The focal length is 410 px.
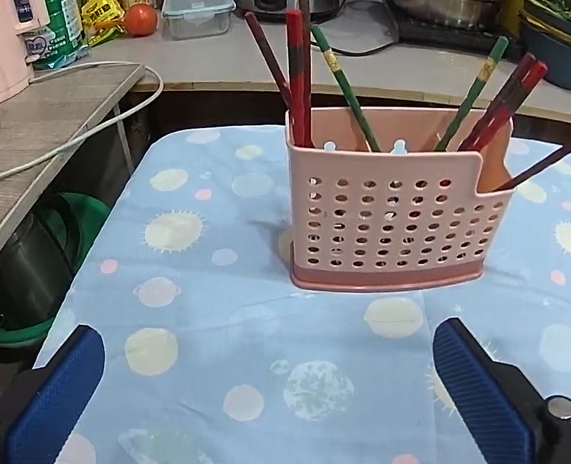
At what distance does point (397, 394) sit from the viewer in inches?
11.34

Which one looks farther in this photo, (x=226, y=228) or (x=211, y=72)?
(x=211, y=72)

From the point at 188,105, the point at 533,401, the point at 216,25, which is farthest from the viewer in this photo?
the point at 216,25

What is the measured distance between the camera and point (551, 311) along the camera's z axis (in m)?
0.33

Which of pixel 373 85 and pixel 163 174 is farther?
pixel 373 85

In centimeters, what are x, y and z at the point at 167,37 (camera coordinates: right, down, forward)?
(-24.6, -40.8, 77.0)

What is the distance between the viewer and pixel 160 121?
0.75 meters

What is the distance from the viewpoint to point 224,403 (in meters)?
0.29

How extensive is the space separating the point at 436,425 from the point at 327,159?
21.0cm

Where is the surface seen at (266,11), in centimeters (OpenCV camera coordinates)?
(-3.7, -46.9, 78.3)

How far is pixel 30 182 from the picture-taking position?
1.234ft

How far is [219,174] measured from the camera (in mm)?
492

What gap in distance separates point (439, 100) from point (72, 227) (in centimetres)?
64.9

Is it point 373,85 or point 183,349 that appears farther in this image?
point 373,85

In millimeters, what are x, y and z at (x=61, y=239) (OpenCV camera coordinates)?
(-389, 18, 640)

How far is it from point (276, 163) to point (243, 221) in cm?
11.0

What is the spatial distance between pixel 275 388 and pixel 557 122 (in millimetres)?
651

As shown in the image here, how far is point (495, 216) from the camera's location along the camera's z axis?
31.2cm

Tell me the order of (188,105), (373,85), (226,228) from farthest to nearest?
(188,105)
(373,85)
(226,228)

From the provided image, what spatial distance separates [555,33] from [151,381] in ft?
2.69

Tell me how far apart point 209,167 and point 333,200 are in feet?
0.83

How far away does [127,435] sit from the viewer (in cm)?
26.3

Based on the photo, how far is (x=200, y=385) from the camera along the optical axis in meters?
0.30
